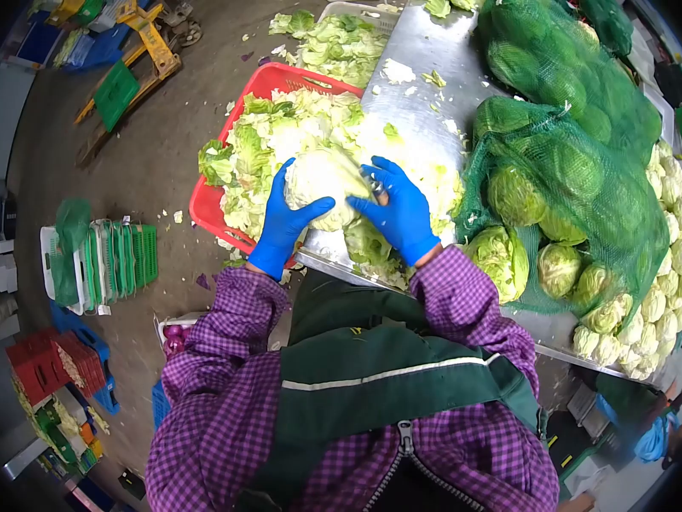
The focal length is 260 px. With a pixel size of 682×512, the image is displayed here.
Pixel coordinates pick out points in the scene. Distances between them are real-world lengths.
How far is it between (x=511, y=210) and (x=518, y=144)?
132mm

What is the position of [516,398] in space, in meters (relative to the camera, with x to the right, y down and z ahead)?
(0.157, 0.127, 0.169)

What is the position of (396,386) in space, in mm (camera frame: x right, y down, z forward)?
(45, 104, 187)

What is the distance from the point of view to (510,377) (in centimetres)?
18.4

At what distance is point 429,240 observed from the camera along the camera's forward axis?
0.336 meters

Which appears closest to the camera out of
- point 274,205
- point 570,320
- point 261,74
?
point 274,205

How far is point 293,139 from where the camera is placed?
702 mm

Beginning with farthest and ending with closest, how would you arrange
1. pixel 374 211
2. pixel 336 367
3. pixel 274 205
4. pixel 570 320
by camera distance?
pixel 570 320
pixel 274 205
pixel 374 211
pixel 336 367

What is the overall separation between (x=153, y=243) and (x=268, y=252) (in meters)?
1.512

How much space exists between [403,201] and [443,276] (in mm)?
108

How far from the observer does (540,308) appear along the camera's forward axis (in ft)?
1.371

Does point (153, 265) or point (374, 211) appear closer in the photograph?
point (374, 211)

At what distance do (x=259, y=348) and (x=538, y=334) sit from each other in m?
0.701

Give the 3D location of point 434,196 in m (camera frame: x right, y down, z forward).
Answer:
(0.180, -0.114, 0.475)

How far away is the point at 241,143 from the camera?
26.36 inches

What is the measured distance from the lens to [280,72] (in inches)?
28.07

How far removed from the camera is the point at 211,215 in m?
0.816

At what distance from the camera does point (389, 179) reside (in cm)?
32.9

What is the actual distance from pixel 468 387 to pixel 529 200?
0.391 m

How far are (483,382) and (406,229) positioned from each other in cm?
20.7

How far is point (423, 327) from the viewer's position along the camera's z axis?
1.187 feet

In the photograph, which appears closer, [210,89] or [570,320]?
[570,320]

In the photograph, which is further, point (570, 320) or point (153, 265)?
point (153, 265)
